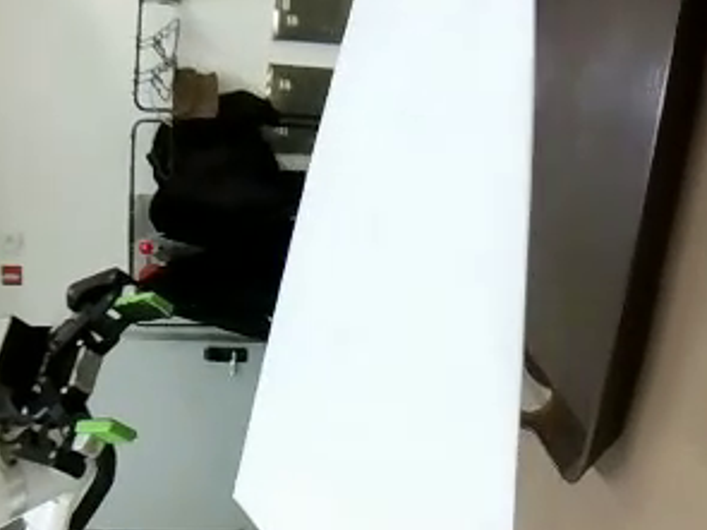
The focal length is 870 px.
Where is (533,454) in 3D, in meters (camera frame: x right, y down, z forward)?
(0.136, 0.142, 0.633)

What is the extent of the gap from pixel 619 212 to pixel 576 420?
0.465 feet

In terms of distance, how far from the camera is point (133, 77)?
159.81 inches

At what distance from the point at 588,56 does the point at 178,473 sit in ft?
15.069

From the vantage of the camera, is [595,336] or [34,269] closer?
[595,336]

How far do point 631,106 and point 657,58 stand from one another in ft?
0.123

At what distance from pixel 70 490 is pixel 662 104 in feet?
2.113

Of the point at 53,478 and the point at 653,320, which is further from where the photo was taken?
the point at 53,478

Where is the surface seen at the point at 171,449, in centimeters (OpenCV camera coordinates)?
(-103.9, 102.6, 474.3)

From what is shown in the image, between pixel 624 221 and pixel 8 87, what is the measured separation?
4064 millimetres

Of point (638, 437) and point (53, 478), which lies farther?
point (53, 478)

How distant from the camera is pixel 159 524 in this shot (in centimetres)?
488.5

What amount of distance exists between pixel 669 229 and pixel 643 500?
15.3 centimetres

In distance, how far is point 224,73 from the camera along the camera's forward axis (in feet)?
13.484

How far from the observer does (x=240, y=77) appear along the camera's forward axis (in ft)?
13.536

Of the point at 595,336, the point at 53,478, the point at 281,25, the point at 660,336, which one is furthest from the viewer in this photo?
the point at 281,25

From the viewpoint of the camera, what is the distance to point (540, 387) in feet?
1.993

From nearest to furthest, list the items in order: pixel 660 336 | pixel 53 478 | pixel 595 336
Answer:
pixel 660 336, pixel 595 336, pixel 53 478

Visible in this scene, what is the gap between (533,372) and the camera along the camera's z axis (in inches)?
24.47

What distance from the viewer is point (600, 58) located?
1.739 ft

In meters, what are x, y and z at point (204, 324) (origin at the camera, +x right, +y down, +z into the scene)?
(-0.763, 0.299, 4.390)

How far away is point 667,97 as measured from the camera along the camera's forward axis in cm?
40.6

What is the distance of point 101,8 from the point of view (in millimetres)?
3938
